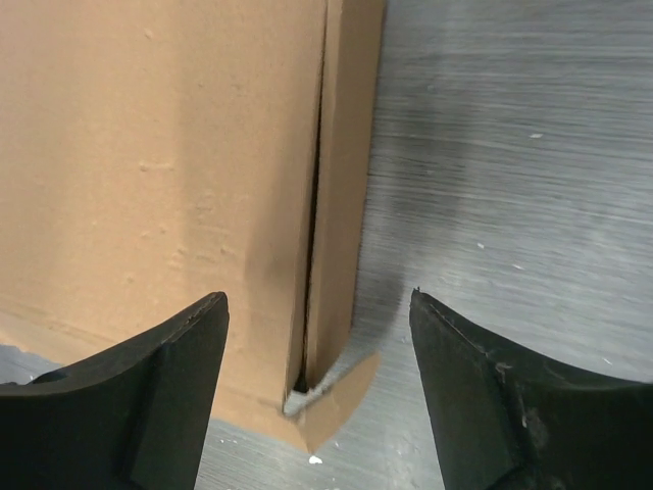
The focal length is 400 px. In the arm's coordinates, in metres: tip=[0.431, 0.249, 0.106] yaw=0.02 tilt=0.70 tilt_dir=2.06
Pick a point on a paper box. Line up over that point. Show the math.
Paper box: at (168, 127)
Spot straight below the gripper: (372, 243)
Gap right in the picture ≈ -0.077 m
Gap up in the picture ≈ 0.063 m
Picture right, in the arm's axes = (cos(yaw), sin(yaw)) = (cos(0.02), sin(0.02)) = (1.000, 0.020)
Picture up, in the arm's axes = (-sin(yaw), cos(yaw)) = (-0.020, 1.000)
Move = gap right × picture right + gap up × picture up = -0.077 × (1.000, 0.020) + 0.063 × (-0.020, 1.000) = (-0.078, 0.061) m
Goal = tip + move = (0.431, 0.249) + (-0.078, 0.061) = (0.353, 0.310) m
Distance to move = √((-0.078)² + 0.061²) = 0.099 m
Lined up already (within 0.02 m)? 0.099 ≥ 0.02, so no
